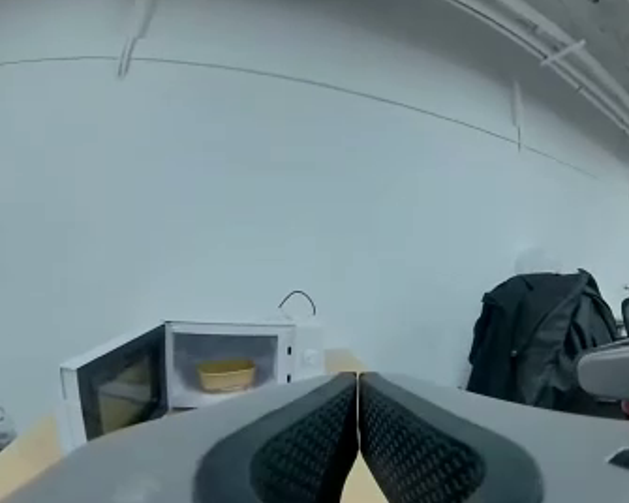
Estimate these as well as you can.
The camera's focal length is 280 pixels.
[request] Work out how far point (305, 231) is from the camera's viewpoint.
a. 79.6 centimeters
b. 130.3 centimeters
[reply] b.
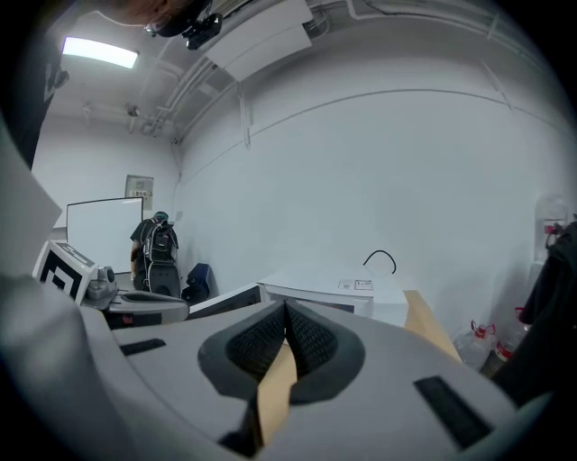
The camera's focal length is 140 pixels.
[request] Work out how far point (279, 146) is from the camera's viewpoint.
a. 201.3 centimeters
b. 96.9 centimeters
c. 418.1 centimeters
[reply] b.
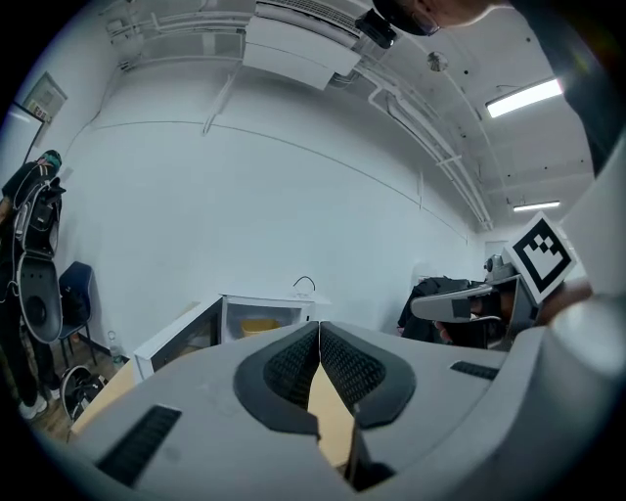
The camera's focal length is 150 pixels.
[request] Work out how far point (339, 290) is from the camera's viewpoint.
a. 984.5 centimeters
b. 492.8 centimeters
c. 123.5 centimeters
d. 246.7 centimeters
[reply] c.
